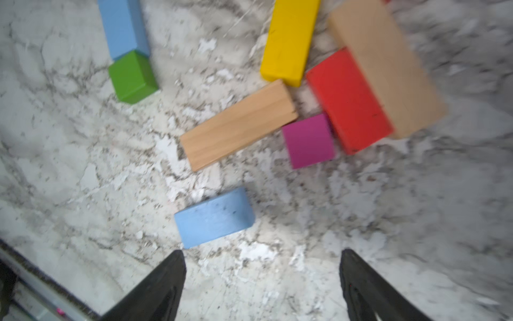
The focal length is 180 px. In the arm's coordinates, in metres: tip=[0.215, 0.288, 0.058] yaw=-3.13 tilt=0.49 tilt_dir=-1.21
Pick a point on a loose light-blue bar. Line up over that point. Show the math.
Loose light-blue bar: pixel (214, 218)
Where the gripper would land: (270, 225)
Error right in the image ≈ -0.042 m
Error up in the image ≈ 0.007 m
Image right, in the arm's axes = (cos(yaw), sin(yaw)) = (cos(-3.13), sin(-3.13)) = (-1.000, -0.012)
Image up, in the arm's axes = (-sin(yaw), cos(yaw)) = (0.012, -1.000)
Move = error right * image right + error up * image up = -0.042 * (-1.000, -0.012) + 0.007 * (0.012, -1.000) = (0.042, -0.006) m
New position = tip + move = (0.215, 0.288) + (0.042, -0.006) = (0.257, 0.282) m
Length of the move = sqrt(0.042^2 + (-0.006)^2) = 0.042 m
Lined up before moving (within 0.02 m)? 0.042 >= 0.02, so no
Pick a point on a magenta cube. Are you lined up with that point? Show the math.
Magenta cube: pixel (307, 140)
Where the gripper would land: (270, 225)
Error right in the image ≈ 0.028 m
Error up in the image ≈ 0.064 m
Image right, in the arm's axes = (cos(yaw), sin(yaw)) = (cos(-3.13), sin(-3.13)) = (-1.000, -0.012)
Image up, in the arm's axes = (-sin(yaw), cos(yaw)) = (0.012, -1.000)
Move = error right * image right + error up * image up = 0.028 * (-1.000, -0.012) + 0.064 * (0.012, -1.000) = (-0.027, -0.064) m
New position = tip + move = (0.215, 0.288) + (-0.027, -0.064) = (0.188, 0.224) m
Length of the move = sqrt((-0.027)^2 + (-0.064)^2) = 0.069 m
Lined up (within 0.02 m)? 0.069 >= 0.02, so no
